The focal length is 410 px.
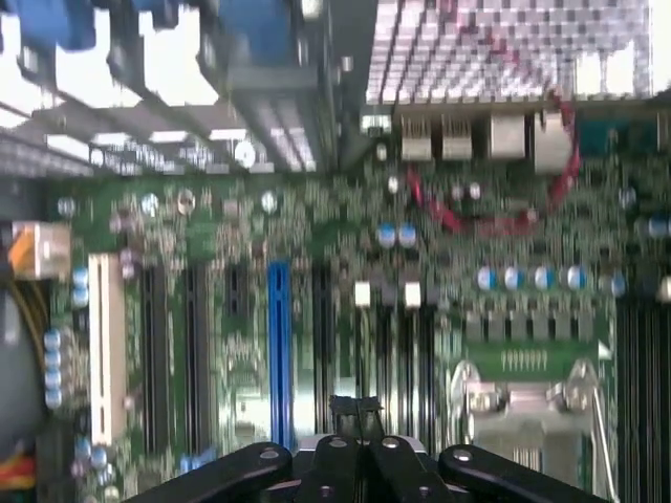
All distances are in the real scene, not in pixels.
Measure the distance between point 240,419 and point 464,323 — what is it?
0.12m

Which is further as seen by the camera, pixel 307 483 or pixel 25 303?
pixel 25 303

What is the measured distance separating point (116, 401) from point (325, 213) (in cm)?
13.3

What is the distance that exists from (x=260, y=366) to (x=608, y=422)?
0.554ft

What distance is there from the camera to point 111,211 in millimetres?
201

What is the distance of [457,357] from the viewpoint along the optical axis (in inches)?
7.75

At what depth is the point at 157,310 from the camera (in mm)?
199

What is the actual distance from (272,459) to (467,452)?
0.146 feet

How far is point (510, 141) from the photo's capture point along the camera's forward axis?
16.9cm

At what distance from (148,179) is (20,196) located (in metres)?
0.06

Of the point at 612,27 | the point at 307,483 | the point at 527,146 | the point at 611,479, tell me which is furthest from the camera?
the point at 611,479

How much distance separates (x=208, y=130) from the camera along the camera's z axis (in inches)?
5.18

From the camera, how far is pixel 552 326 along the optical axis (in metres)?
0.19

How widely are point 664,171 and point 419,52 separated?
6.05 inches

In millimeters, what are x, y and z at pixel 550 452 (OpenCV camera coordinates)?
(103, 93, 194)

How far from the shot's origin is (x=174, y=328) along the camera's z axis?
20.0 centimetres

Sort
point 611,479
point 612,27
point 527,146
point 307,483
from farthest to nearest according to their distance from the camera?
point 611,479 > point 527,146 > point 612,27 > point 307,483

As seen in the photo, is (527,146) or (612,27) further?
(527,146)

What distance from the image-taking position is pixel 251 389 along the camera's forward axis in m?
0.20

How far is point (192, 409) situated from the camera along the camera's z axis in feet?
0.65

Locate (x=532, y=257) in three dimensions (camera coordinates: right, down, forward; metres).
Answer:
(0.094, 0.000, 0.196)

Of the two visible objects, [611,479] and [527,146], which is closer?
[527,146]

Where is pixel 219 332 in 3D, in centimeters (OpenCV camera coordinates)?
(-5.6, 3.7, 20.0)
